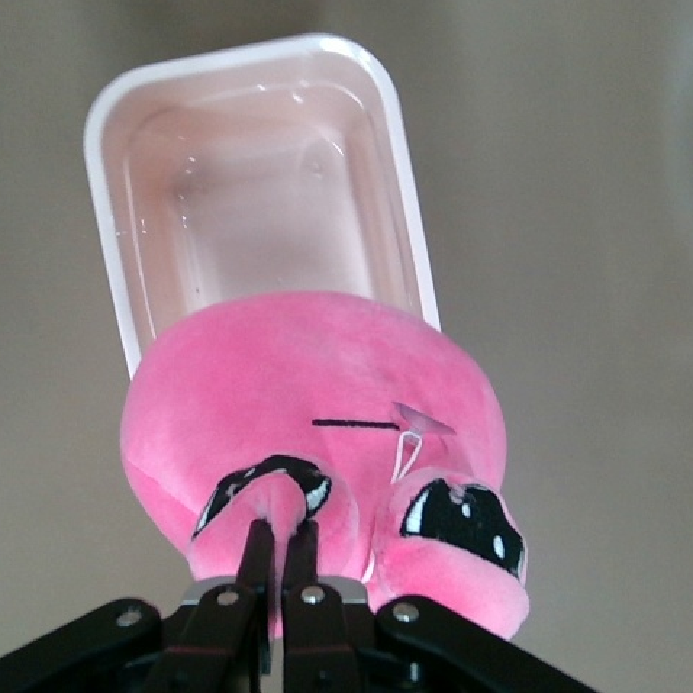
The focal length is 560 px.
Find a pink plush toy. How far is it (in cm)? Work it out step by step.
Location: (286, 409)
Edges: (125, 408), (500, 480)
Span in pixels = sqrt((500 - 125)^2 + (480 - 408)^2) = 382 px
True span ≈ 14.8 cm
Distance from the camera = focal length * true span / span in pixels = 560 * 14.8 / 382 = 21.7 cm
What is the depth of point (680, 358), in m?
0.566
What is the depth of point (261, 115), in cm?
51.8
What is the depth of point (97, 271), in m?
0.549
